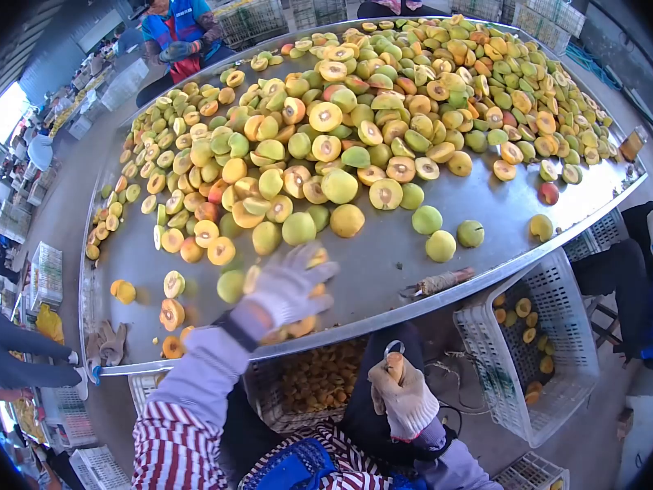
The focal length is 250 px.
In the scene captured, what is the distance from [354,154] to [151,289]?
59.8 cm

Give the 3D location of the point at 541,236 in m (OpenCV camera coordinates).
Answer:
(0.486, -0.021, 0.410)

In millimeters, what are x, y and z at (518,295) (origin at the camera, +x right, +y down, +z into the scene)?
(708, 184, 713)

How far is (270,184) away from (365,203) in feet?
0.632

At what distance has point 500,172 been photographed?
44.8 cm

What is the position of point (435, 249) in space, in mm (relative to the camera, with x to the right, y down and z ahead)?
(192, 8, 414)

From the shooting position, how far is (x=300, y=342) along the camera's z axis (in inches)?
14.90

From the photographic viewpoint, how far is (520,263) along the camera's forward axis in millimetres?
360

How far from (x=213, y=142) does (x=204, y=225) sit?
0.185m

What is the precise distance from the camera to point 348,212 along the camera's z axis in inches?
18.00

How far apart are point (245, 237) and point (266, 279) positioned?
18.6 centimetres

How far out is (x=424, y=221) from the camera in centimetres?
44.1

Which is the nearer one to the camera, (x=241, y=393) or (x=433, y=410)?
(x=433, y=410)

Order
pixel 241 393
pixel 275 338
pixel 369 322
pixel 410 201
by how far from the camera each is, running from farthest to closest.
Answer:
pixel 241 393 > pixel 410 201 > pixel 275 338 > pixel 369 322

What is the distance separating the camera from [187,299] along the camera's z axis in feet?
1.677

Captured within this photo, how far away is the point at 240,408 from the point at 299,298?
0.392m

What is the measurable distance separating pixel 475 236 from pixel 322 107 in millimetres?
404

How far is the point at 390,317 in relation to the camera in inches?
14.55

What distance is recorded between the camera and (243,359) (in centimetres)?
29.8

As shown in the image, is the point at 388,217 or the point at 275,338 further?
the point at 388,217

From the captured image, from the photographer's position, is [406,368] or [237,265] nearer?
[406,368]

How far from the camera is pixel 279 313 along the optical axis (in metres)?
0.340

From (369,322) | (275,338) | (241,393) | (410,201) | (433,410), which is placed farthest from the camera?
(241,393)
